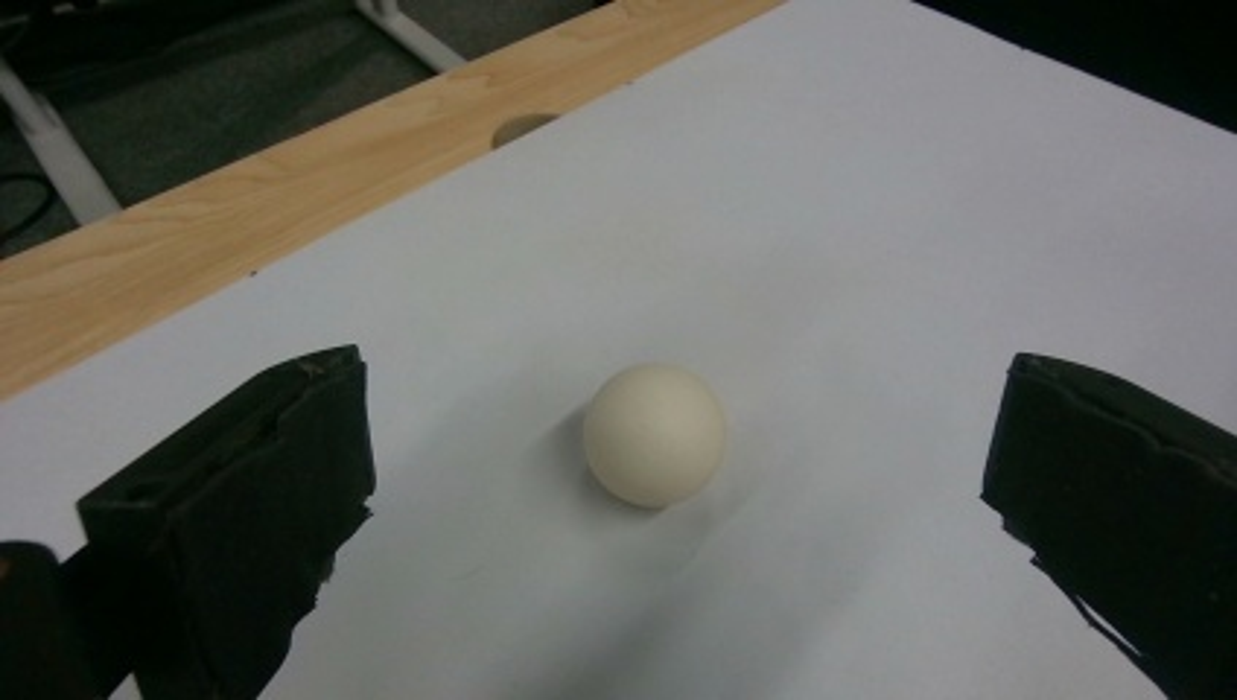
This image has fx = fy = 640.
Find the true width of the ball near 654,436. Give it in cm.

About 4.0cm

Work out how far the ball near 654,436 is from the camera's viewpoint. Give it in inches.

About 6.5in

